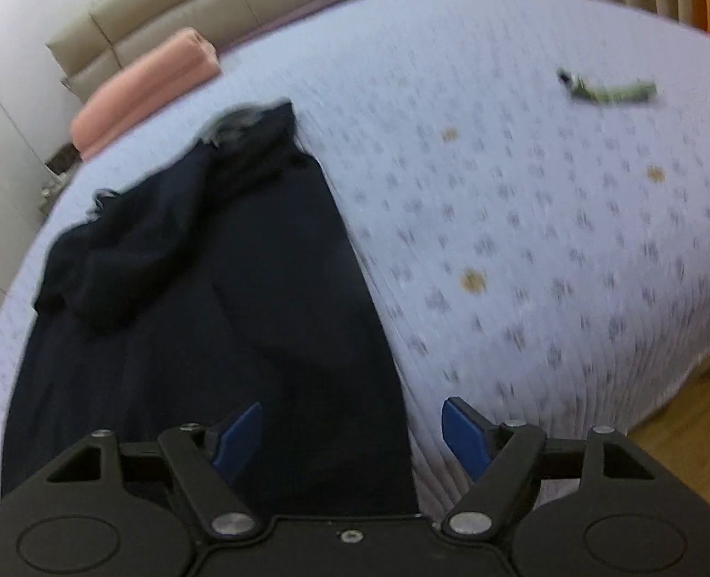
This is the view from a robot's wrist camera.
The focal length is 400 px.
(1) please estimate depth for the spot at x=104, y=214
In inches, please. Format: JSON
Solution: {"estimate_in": 20.8}
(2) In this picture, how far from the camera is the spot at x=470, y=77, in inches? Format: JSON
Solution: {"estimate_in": 21.4}
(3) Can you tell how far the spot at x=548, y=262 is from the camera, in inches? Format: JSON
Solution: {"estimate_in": 11.3}
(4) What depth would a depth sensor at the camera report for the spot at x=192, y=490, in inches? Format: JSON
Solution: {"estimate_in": 2.6}
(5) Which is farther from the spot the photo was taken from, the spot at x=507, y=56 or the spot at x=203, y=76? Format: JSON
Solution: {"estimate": "spot at x=203, y=76"}
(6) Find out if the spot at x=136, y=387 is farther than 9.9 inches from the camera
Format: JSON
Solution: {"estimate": true}
